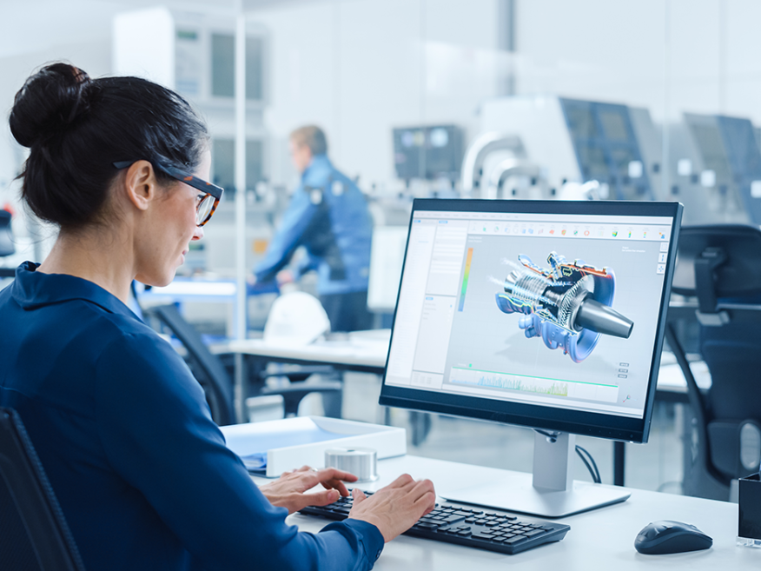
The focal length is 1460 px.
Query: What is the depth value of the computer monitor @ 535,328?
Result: Roughly 84.1 in.
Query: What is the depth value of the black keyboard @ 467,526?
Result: Roughly 77.3 in.
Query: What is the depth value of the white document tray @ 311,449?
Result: Roughly 92.2 in.
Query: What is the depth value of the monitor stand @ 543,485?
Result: Roughly 86.9 in.
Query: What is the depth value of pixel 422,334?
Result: Roughly 88.9 in.
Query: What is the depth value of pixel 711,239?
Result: Roughly 105.4 in.
